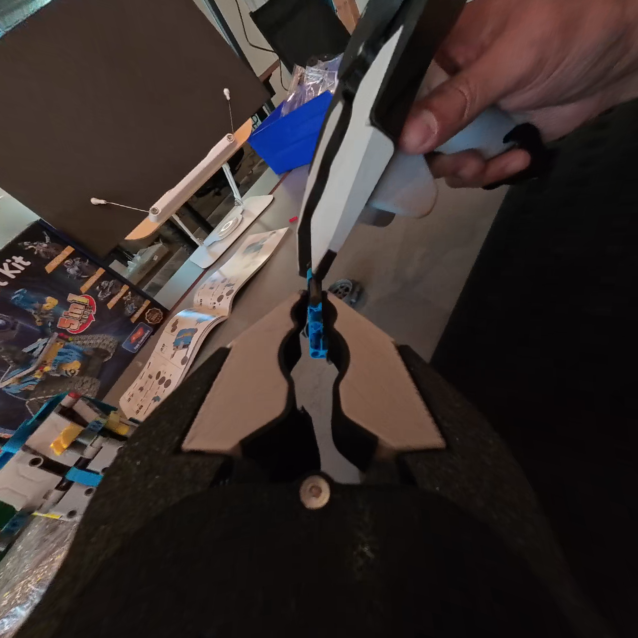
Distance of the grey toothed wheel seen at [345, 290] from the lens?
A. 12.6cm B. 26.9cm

B

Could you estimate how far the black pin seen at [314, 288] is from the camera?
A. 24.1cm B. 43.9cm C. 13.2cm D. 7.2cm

C

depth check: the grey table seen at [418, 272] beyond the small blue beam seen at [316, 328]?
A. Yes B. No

A

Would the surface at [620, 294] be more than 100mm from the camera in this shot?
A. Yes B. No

A

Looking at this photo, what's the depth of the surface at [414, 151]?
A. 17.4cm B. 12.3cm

B

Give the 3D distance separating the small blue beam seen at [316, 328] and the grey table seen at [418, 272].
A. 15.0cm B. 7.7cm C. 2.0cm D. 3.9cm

A

